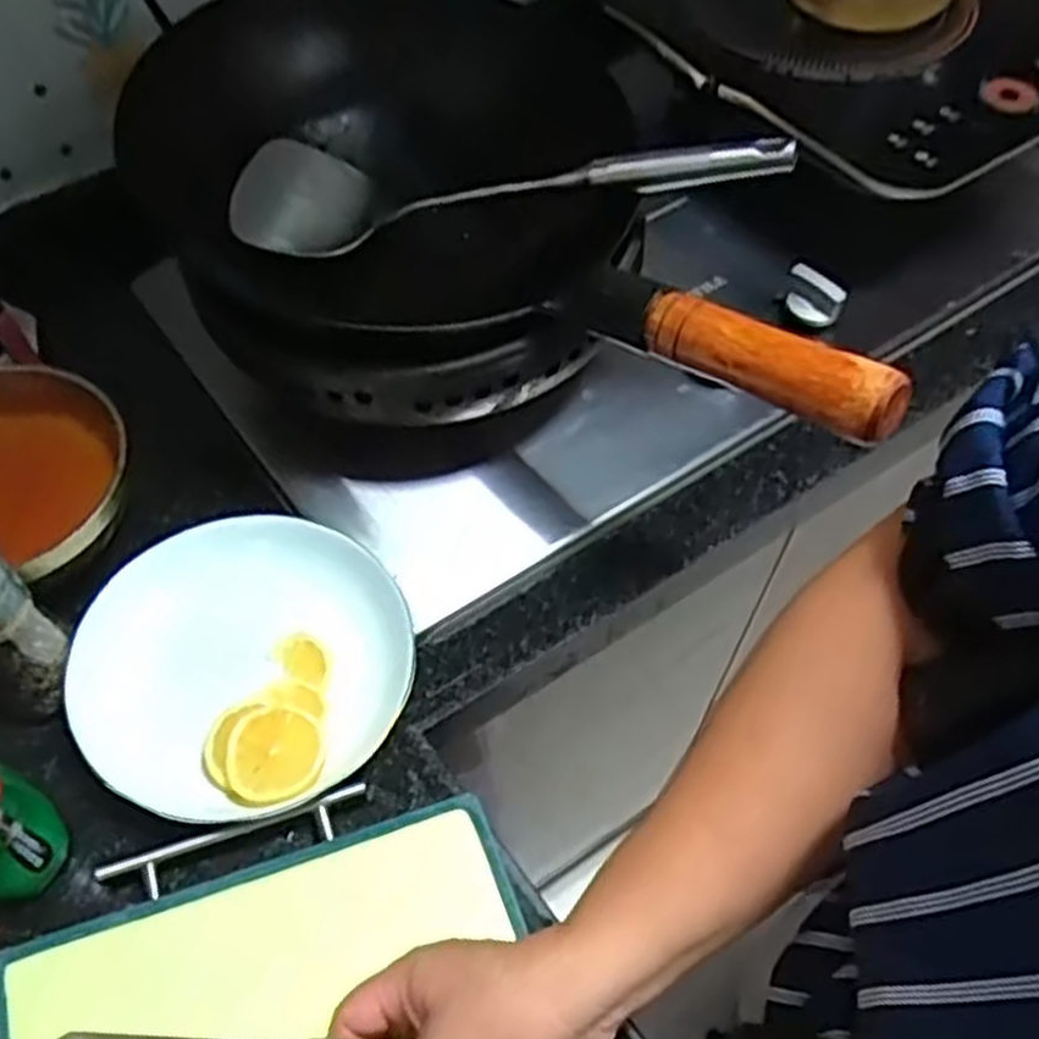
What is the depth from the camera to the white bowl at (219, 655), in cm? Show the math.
Edge pixels: (65, 669), (415, 669)
Real size parallel to the image plane: about 20.7 cm
Size in pixels = 415 - 65 = 350 px
Focal length: about 950 px
Distance = focal length * real size / size in pixels = 950 * 20.7 / 350 = 56.2 cm
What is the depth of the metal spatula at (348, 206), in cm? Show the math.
Edge pixels: (240, 170), (792, 170)
Real size parallel to the image plane: about 34.8 cm
Size in pixels = 792 - 240 = 552 px
Distance = focal length * real size / size in pixels = 950 * 34.8 / 552 = 59.9 cm
